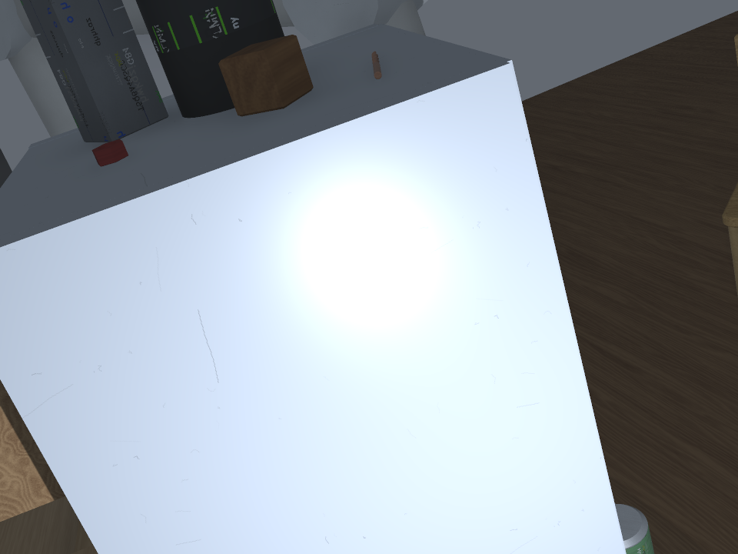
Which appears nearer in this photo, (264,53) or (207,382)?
(207,382)

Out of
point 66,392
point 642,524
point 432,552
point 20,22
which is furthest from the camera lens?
point 20,22

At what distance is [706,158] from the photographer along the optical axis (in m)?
3.894

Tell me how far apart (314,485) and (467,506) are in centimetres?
8.7

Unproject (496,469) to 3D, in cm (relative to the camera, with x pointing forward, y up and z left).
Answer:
(45.7, -10.4, -6.9)

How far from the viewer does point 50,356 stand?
0.380 m

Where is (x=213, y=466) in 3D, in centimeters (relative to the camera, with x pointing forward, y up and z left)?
(41.8, -9.4, 7.7)

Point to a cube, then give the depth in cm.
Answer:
[266, 75], 43.9 cm

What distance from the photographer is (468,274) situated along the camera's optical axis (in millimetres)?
413

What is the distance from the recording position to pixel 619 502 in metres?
2.121

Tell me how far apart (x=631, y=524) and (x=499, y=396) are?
0.322 metres

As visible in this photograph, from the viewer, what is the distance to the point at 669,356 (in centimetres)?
260.6

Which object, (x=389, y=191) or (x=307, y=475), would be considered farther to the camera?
(x=307, y=475)

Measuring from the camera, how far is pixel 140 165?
427 mm

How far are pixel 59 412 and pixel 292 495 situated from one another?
123 mm

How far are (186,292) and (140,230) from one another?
35 millimetres

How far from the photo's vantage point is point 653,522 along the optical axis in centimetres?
202.9

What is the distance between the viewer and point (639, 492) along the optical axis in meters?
2.129
